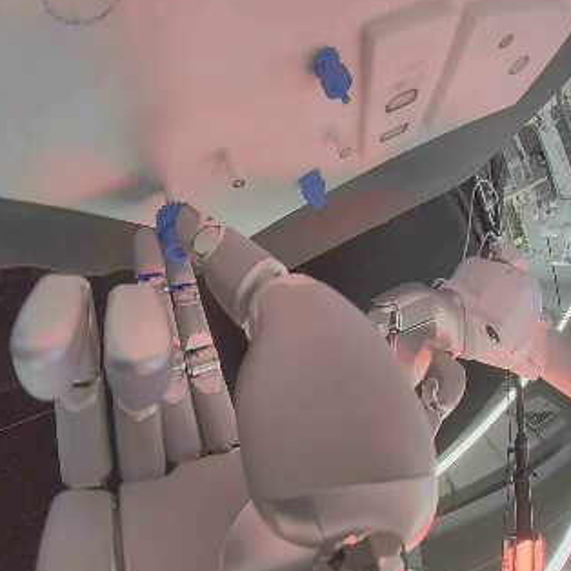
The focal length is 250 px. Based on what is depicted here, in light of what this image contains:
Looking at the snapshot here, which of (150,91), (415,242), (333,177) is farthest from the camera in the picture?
(415,242)

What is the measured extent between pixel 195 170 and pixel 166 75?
0.067 meters

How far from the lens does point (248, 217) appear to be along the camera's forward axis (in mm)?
249

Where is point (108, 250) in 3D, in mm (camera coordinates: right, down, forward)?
(-144, -26, 167)

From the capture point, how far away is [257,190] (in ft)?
0.672

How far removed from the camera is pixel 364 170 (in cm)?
25.6

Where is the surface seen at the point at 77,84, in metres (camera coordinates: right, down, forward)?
(-0.070, -0.060, 0.055)

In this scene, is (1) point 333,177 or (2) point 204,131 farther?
(1) point 333,177

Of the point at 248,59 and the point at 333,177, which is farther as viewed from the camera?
the point at 333,177

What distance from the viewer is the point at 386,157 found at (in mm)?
245

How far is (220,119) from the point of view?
113 millimetres

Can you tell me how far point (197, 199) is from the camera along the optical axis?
0.566 feet

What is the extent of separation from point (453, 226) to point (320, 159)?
71.4 centimetres

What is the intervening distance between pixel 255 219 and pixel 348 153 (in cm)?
12.7

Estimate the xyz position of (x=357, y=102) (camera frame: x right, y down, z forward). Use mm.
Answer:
(50, -96, 144)

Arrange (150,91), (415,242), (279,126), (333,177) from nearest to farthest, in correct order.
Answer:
(150,91) → (279,126) → (333,177) → (415,242)

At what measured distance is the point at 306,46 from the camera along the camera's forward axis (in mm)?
93

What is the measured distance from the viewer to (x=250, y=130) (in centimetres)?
13.1

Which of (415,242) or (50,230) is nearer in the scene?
(50,230)

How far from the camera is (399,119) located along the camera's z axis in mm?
163

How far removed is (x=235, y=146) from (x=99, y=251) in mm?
131

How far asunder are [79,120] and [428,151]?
1.115ft

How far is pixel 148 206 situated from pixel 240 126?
3.06 inches
